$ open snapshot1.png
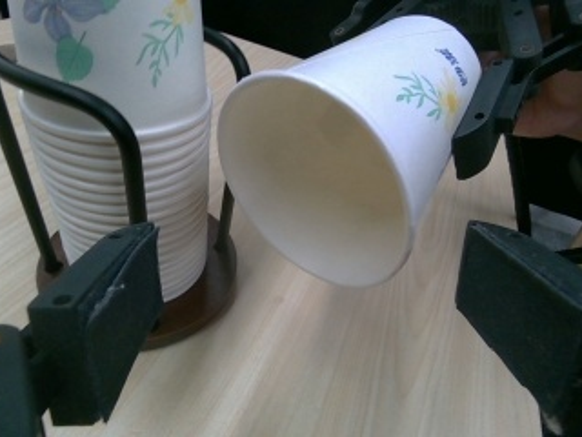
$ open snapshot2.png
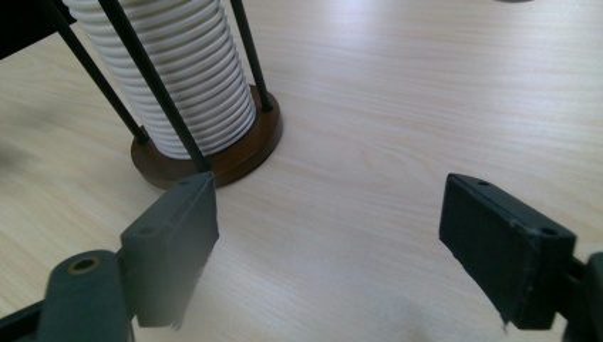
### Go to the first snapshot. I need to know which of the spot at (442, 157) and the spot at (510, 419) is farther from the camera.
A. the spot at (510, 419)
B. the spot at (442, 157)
A.

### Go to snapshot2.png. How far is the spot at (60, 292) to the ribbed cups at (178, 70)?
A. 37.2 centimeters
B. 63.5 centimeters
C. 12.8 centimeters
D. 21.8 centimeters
C.

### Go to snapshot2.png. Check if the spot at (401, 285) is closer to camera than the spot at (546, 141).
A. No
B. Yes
B.

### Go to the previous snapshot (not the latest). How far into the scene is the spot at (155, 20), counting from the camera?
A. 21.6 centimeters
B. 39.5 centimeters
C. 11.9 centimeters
C.

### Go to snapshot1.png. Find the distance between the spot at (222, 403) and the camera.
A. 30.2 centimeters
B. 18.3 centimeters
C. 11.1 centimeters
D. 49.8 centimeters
B.

